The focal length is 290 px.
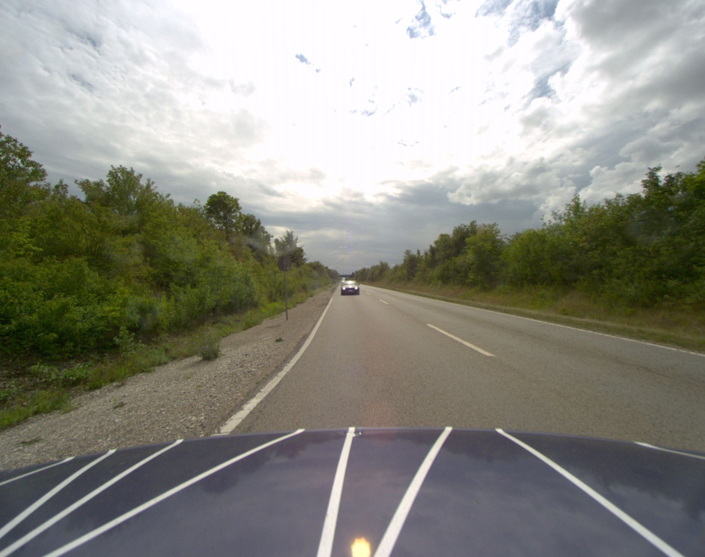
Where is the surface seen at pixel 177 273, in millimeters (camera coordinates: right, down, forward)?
(-6988, -174, 11460)

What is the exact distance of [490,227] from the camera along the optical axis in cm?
2667

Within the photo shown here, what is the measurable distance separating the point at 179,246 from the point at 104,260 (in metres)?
2.88

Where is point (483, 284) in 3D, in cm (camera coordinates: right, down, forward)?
(1026, 52, 2243)

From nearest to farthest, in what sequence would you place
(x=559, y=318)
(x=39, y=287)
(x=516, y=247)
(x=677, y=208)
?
(x=39, y=287)
(x=559, y=318)
(x=677, y=208)
(x=516, y=247)

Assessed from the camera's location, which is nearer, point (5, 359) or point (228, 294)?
point (5, 359)

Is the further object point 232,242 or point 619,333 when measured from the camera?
point 232,242

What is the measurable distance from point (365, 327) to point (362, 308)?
18.8ft

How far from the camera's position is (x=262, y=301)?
17629 millimetres

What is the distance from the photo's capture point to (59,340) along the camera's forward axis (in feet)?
17.4

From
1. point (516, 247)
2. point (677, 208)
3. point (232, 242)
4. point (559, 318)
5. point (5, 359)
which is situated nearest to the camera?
point (5, 359)

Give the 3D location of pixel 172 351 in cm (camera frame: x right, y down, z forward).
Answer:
(-445, 181, 704)

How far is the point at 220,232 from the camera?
66.0ft

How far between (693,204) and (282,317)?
1726cm

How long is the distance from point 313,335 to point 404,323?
3.37 m

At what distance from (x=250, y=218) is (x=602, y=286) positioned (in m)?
28.8

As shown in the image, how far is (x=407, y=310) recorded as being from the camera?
46.6 feet

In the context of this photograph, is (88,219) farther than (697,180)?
No

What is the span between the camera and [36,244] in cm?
741

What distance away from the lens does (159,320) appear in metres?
7.62

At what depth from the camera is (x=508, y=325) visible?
919cm

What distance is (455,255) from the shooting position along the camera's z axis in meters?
32.0

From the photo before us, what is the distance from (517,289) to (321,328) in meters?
14.2
